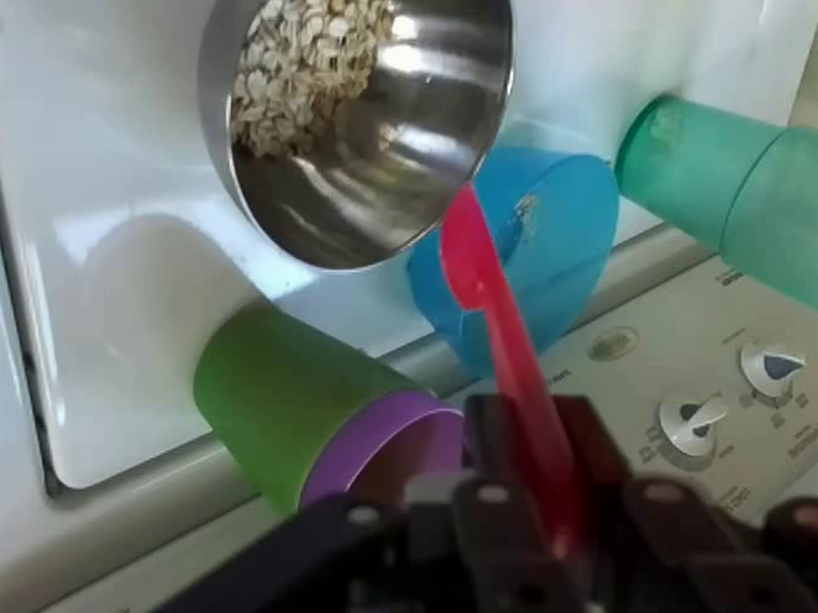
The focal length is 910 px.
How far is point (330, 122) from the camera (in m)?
0.348
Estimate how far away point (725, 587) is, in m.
0.099
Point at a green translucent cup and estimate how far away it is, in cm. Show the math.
Position in the image: (787, 197)
Endpoints: (735, 269), (782, 127)
Span in pixels = √((782 - 735)² + (269 - 127)²) = 150 px
True span ≈ 7.7 cm
Depth = focal length × true span / span in pixels = 910 × 7.7 / 150 = 46.7 cm
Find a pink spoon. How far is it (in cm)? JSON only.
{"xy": [524, 378], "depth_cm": 16.8}
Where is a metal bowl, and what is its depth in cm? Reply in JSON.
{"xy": [347, 199], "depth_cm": 34.5}
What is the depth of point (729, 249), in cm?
49.3
